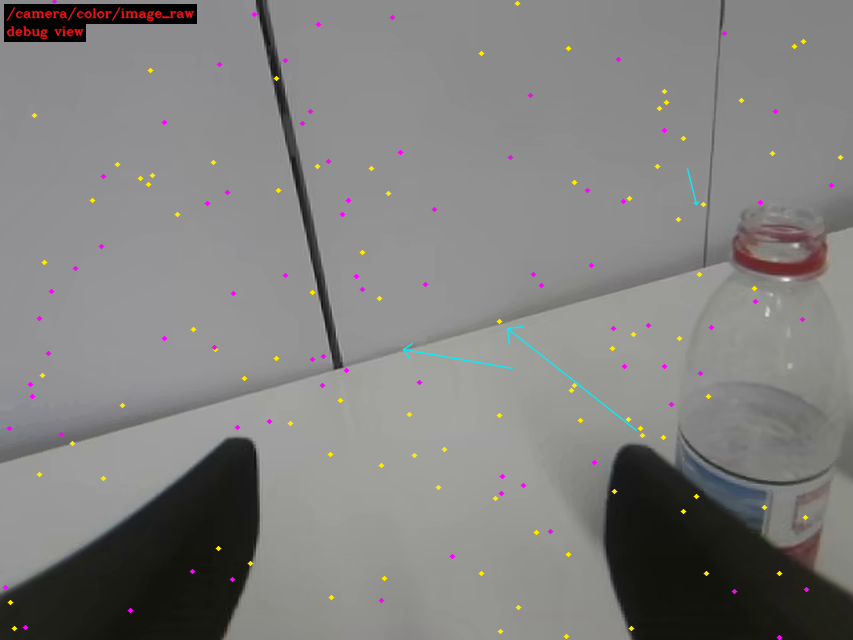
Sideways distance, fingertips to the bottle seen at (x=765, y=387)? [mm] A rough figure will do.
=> 131 mm right
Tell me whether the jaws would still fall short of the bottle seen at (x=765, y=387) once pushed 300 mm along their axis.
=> no
